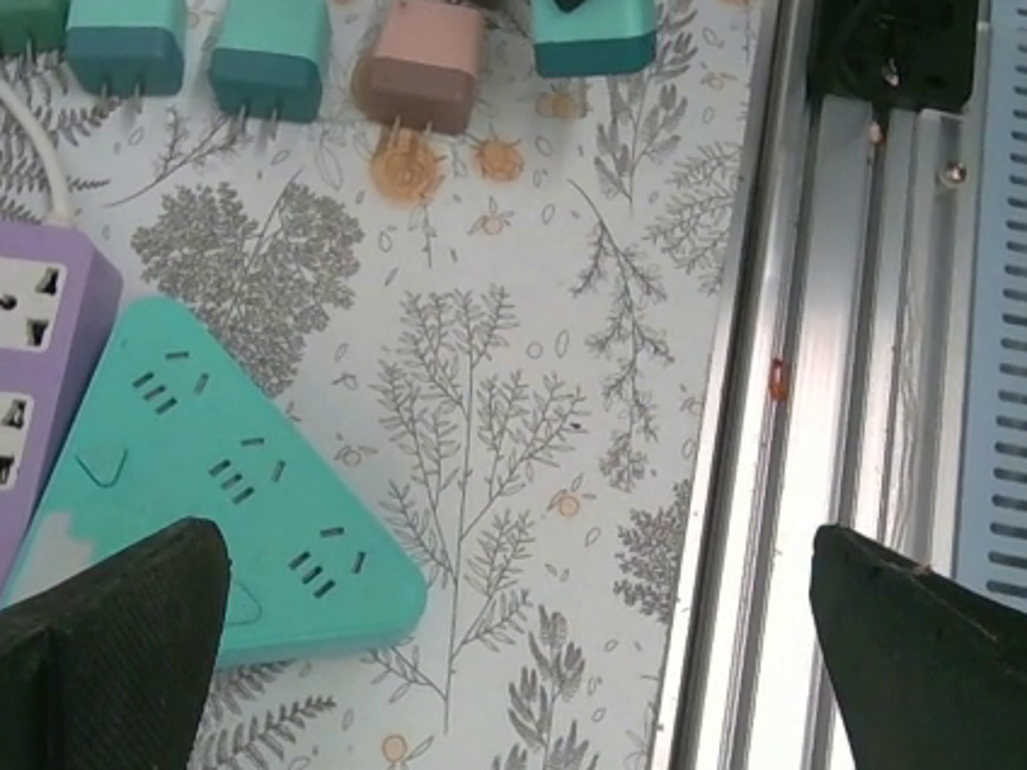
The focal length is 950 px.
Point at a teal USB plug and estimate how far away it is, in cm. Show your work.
Position in the image: (124, 44)
Endpoints: (69, 30), (185, 30)
Apparent size = 185 - 69 = 116 px
Actual size ≈ 4.4 cm
Depth = focal length · actual size / apparent size = 950 · 4.4 / 116 = 36.0 cm
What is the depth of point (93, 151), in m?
0.384
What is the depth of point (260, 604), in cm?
30.6
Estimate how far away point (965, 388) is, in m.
0.380
